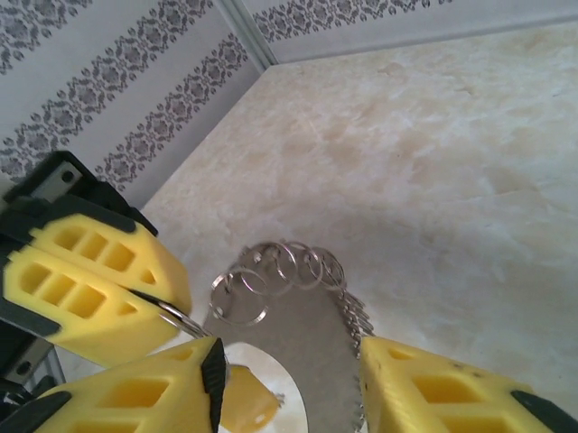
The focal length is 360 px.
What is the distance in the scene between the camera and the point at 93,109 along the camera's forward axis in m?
0.667

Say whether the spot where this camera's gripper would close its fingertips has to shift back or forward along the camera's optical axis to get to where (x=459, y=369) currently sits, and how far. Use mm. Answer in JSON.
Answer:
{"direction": "back", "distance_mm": 22}

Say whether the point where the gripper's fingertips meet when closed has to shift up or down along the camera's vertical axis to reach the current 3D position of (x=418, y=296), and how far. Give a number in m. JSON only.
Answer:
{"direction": "down", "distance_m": 0.031}

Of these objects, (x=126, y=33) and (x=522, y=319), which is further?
(x=126, y=33)

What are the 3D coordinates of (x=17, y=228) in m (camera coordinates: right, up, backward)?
(-0.107, -0.003, -0.139)

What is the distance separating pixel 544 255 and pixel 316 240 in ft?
0.708

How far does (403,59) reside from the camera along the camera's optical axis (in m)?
0.550

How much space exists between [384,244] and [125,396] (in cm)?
31.5

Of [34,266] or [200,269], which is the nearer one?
[34,266]

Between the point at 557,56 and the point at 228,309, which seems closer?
the point at 228,309

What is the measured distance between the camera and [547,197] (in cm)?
30.0

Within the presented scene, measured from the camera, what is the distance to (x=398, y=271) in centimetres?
33.1

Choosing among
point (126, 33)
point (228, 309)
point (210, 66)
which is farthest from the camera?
point (210, 66)

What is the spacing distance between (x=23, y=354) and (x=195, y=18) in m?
0.772

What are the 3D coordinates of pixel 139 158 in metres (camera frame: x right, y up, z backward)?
(-0.312, 0.130, -0.739)

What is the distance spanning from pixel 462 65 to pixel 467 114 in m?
0.105

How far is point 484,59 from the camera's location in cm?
45.2

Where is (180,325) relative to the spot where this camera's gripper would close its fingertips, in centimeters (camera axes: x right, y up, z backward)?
(-3.9, -0.2, -3.3)

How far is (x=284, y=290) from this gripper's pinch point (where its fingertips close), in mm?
57

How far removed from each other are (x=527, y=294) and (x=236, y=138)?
55.4 centimetres

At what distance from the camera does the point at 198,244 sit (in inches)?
20.91

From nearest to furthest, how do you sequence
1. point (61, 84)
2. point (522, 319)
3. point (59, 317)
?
point (59, 317), point (522, 319), point (61, 84)

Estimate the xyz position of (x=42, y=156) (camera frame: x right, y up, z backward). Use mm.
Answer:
(-442, 115, -631)

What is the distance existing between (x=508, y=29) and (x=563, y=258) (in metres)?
0.370

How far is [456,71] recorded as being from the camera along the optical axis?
1.529 ft

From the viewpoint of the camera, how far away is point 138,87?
0.710 metres

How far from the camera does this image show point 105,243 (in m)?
0.138
